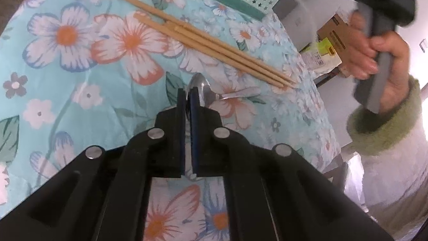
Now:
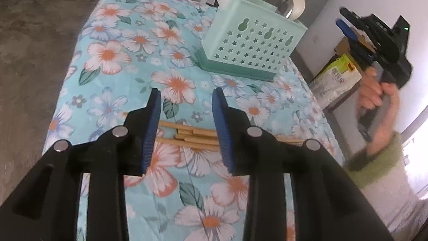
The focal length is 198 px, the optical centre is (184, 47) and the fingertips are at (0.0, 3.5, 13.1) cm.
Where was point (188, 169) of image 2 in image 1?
[176, 61]
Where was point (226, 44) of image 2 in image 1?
out of view
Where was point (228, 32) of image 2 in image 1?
out of view
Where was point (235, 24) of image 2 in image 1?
out of view
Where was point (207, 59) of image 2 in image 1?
out of view
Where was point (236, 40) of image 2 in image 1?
out of view
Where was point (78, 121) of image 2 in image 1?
out of view
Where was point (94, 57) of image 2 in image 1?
out of view
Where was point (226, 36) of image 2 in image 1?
out of view
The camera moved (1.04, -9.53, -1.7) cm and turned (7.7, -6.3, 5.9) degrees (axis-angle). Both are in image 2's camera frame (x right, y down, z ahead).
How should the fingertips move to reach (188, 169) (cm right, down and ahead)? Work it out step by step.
In image 1: (176, 61)
Lens distortion: too large to triangulate
Estimated depth ≈ 18.1 cm
Right of the camera ≈ 0.4 cm
Down from the camera ≈ 12.9 cm
Offset = (right, down, depth) - fingertips = (0.4, 12.9, 18.1) - (0.0, 3.5, 13.1) = (0.4, 9.4, 5.0) cm
If I closed now, would that point be between the fingertips? no
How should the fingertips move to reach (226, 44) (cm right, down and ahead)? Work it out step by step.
In image 1: out of view, so can't triangulate
Estimated depth ≈ 32.6 cm
Right of the camera ≈ 7.1 cm
Down from the camera ≈ -0.4 cm
Offset = (right, down, depth) - fingertips = (7.1, -0.4, 32.6) - (0.0, 3.5, 13.1) = (7.1, -3.9, 19.5) cm
If I closed now, would that point be between the fingertips? no
